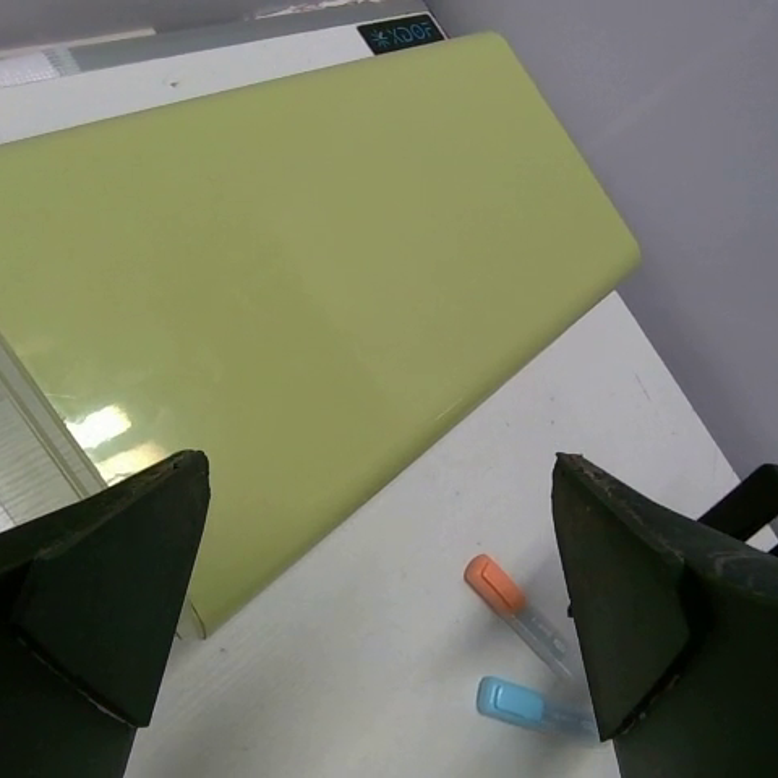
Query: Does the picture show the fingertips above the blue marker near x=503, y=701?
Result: yes
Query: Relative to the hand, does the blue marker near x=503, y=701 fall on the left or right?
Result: right
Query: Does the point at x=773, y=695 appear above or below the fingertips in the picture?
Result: below
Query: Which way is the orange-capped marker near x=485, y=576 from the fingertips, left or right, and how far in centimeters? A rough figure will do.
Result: right: 7
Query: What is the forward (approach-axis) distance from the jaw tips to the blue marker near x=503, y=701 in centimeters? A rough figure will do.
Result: 3
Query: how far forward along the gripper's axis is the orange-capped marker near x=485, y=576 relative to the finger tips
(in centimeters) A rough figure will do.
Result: 10
